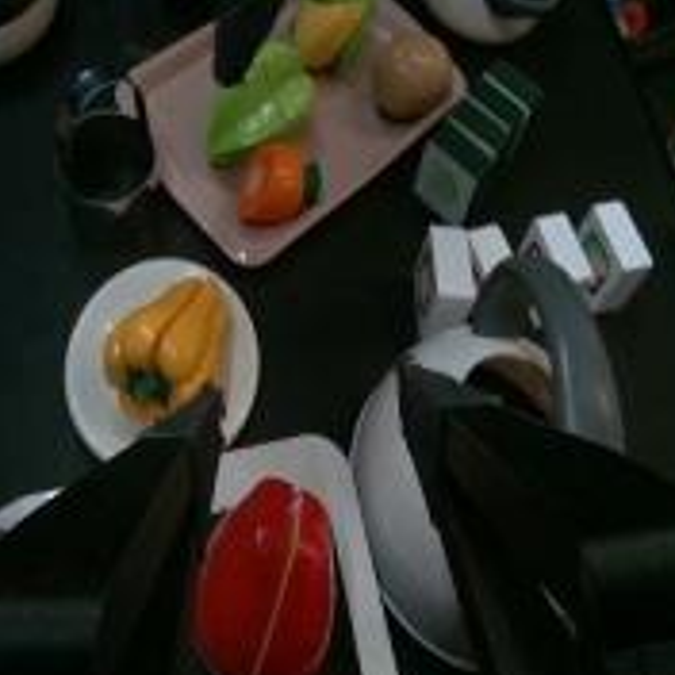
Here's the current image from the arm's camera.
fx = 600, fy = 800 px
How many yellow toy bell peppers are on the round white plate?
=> One
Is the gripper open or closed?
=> Open
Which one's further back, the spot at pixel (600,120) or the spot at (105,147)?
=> the spot at pixel (600,120)
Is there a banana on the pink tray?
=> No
